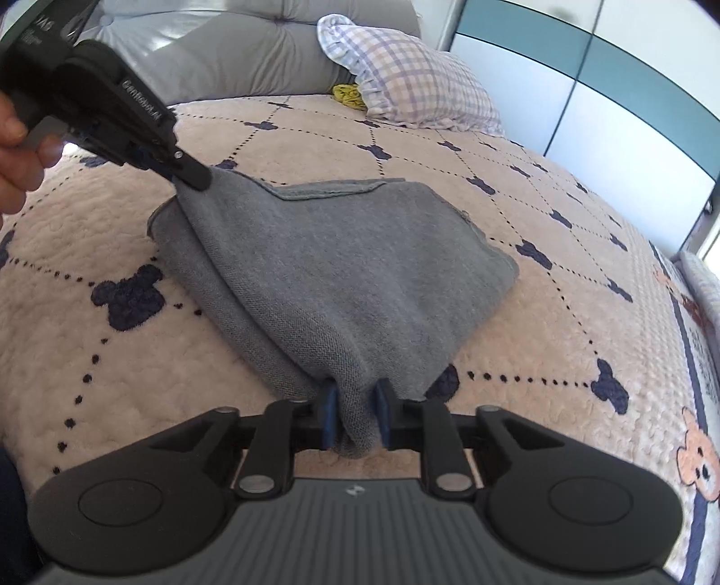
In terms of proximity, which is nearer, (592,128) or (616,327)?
(616,327)

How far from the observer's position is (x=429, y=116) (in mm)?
786

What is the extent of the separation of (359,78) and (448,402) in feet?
2.864

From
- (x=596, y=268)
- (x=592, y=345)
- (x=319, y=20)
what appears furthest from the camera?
(x=319, y=20)

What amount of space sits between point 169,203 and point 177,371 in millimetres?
123

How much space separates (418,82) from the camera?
0.720 metres

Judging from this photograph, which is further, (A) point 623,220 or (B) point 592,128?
(B) point 592,128

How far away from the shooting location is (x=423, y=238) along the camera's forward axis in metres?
0.256

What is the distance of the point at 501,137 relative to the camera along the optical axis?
1.084 metres

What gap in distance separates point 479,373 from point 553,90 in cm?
174.4

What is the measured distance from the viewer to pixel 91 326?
166 mm

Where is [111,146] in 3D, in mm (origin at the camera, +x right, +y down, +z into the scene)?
(-167, -108, 165)

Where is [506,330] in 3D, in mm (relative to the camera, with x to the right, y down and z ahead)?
(132, 22, 269)

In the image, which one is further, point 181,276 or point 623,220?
point 623,220

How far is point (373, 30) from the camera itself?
704mm

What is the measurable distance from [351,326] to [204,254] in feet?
0.351

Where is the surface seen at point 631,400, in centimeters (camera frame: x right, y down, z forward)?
(28.1, 9.7, 24.3)

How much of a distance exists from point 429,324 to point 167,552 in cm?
17.9

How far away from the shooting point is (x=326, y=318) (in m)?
0.162

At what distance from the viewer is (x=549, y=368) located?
9.82 inches

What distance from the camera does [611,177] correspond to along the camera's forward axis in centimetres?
118.9

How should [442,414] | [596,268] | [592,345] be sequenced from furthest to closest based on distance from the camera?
[596,268] > [592,345] > [442,414]

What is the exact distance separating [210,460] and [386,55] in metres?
0.942
